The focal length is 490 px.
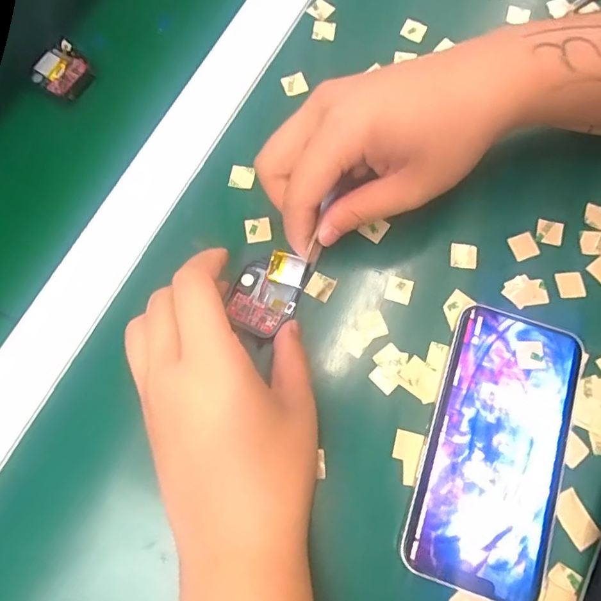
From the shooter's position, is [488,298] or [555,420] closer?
[555,420]

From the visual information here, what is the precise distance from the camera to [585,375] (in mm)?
277

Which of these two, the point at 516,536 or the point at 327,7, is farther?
the point at 327,7

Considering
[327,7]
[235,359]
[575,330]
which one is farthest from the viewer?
[327,7]

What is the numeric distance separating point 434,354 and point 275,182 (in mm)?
131

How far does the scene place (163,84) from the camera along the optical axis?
117.6 centimetres

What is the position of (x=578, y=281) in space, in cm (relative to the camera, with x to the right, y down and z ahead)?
(16.5, -1.1, 29.1)

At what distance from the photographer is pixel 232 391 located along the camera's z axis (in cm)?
20.9

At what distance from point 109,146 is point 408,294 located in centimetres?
113.3

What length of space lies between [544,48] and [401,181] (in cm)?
9.0

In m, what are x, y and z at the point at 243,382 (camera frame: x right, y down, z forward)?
(-0.025, 0.036, 0.214)

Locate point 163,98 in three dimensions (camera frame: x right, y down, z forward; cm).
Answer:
(-33.7, -49.8, 120.7)

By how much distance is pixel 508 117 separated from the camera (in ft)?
0.776

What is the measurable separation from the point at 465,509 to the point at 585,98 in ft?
0.705

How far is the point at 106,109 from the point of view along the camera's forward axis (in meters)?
1.175

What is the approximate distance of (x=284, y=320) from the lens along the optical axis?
0.913 feet

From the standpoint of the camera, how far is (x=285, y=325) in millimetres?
272

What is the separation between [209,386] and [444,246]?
0.171m

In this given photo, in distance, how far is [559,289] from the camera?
0.291 meters

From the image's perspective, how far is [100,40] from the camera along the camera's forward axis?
1073 millimetres

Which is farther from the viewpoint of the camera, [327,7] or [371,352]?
[327,7]

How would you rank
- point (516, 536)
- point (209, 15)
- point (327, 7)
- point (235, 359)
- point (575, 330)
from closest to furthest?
point (235, 359) → point (516, 536) → point (575, 330) → point (327, 7) → point (209, 15)

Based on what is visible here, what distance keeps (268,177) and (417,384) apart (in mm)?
141
